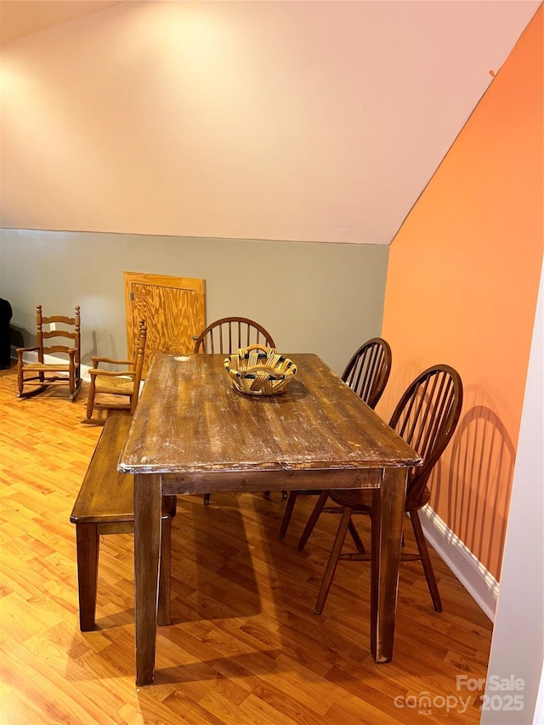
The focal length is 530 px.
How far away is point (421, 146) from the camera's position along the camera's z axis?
2.37m

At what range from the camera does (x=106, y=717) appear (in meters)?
1.46

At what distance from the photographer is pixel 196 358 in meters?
2.46

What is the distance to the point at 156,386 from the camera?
202 cm

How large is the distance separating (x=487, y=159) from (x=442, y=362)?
2.76ft

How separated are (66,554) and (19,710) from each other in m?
0.71

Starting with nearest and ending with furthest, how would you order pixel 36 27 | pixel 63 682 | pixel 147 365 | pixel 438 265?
1. pixel 63 682
2. pixel 438 265
3. pixel 36 27
4. pixel 147 365

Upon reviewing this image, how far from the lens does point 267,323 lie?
338 centimetres

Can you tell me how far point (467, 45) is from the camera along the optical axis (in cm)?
193

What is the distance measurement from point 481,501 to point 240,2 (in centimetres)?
222

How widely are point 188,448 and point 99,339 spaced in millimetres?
3019

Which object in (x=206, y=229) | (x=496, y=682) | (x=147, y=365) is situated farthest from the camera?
(x=147, y=365)

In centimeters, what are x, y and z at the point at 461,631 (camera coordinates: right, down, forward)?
(66, 93, 183)

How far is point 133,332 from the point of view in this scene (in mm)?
4008

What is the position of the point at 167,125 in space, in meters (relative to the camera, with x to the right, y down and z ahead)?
(-0.56, -1.27, 2.84)

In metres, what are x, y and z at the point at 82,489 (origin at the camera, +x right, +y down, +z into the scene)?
(-0.64, 0.42, 1.77)

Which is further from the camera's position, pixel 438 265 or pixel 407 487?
pixel 438 265

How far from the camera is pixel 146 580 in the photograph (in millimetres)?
1479

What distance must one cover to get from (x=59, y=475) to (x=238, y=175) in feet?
6.20

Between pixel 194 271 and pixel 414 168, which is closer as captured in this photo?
pixel 414 168

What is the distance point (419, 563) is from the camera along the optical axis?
2.21 m

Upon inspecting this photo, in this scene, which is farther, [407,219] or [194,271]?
[194,271]

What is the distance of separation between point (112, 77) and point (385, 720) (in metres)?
3.03
